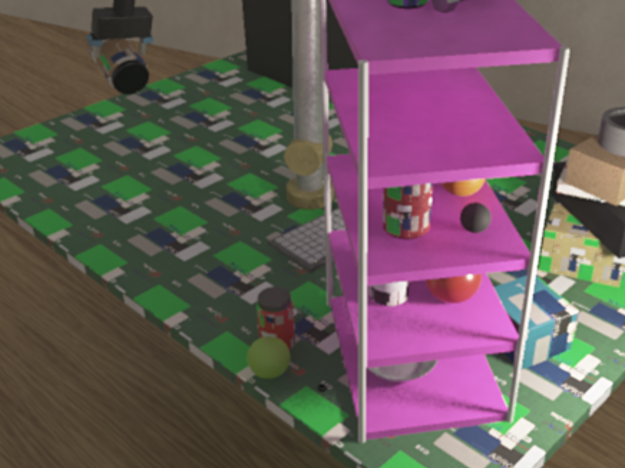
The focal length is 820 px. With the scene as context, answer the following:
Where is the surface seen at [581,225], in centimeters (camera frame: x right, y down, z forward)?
(50.4, -1.6, 151.7)

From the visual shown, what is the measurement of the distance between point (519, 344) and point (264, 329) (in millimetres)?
428

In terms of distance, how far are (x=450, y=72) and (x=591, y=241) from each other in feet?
1.54

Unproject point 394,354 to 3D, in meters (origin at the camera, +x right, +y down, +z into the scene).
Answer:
(0.115, 0.169, 1.141)

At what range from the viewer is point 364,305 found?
1.07m

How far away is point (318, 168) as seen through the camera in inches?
68.66

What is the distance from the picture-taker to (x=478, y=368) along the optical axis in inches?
51.93

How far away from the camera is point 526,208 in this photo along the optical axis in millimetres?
1749

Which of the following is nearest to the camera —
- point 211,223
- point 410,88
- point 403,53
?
point 403,53

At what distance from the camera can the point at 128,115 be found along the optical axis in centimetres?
218.9

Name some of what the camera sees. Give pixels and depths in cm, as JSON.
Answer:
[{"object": "jar", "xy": [122, 66], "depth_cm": 170.9}, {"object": "ball", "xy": [475, 218], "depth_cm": 110.0}, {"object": "box", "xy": [542, 322], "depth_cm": 130.1}]

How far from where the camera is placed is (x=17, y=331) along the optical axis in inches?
101.81

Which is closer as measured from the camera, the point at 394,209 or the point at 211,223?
the point at 394,209

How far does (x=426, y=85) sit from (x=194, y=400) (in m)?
1.40

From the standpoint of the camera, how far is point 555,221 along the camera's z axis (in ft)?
5.03

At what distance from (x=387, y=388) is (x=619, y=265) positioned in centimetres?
52.2

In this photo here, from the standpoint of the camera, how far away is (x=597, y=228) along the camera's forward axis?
4.822 ft
